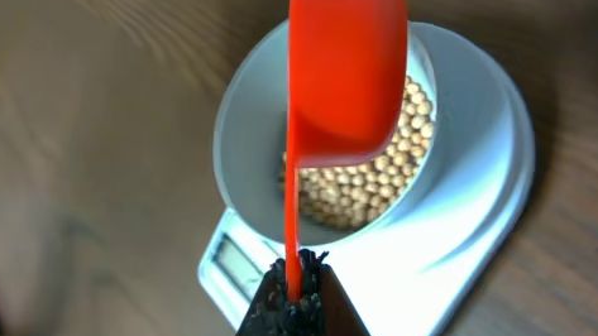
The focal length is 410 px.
- the bowl at [254, 137] or the scoop at [345, 57] nearer camera: scoop
- depth reading for the surface at [540, 222] (centimetres): 20.3
- the surface at [334, 102] distance from viewpoint (centimetres): 10.1
- proximity winner the surface at [268, 118] vs the surface at [154, 5]: surface at [268, 118]
- measured depth of the surface at [170, 171] (centimetres): 37.6
- less depth (the surface at [202, 272] vs the surface at [94, 32]): surface at [202, 272]
